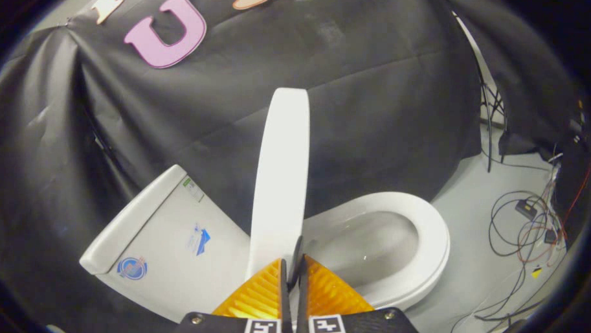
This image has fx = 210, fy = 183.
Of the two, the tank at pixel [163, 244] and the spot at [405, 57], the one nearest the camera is the tank at pixel [163, 244].
